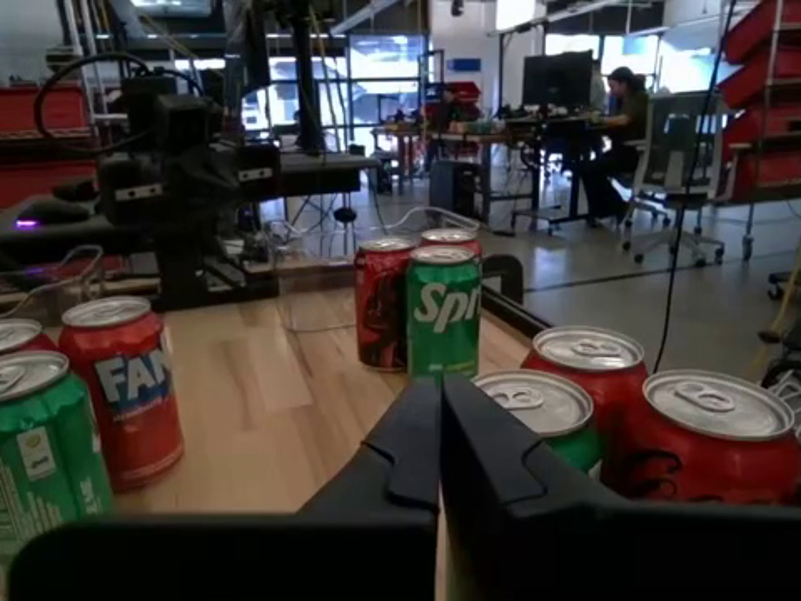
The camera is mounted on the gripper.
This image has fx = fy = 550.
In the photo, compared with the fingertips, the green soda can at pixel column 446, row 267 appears higher.
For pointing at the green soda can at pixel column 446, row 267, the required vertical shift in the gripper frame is down.
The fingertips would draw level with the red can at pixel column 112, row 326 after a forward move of 22cm.
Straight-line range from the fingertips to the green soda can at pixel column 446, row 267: 34cm.
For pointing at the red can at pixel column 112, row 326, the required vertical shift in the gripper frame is down.
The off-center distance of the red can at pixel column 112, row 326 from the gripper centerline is 17cm left.
